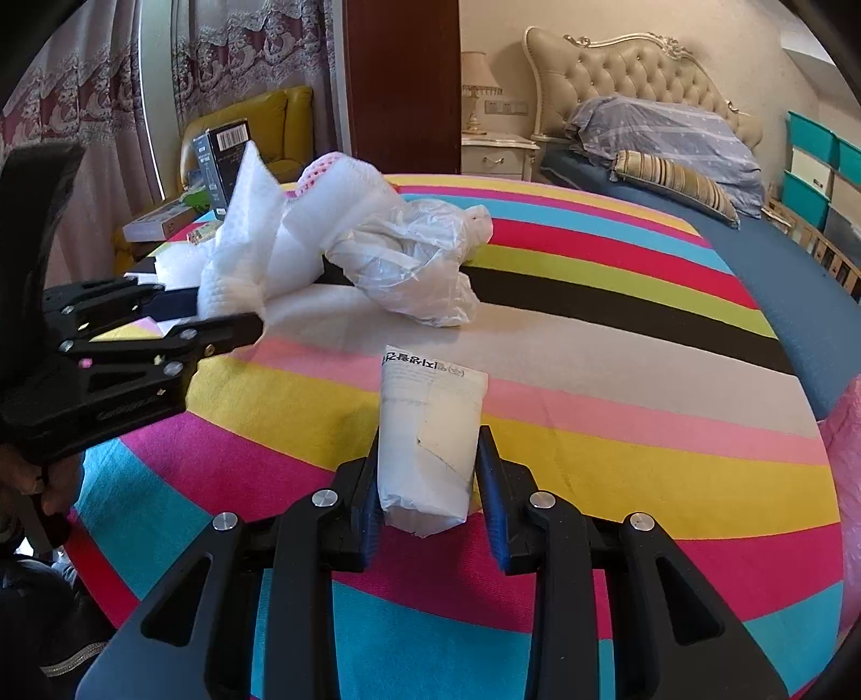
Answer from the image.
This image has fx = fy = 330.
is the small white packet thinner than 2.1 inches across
yes

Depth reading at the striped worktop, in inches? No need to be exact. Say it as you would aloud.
five inches

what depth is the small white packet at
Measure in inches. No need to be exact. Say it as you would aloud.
four inches

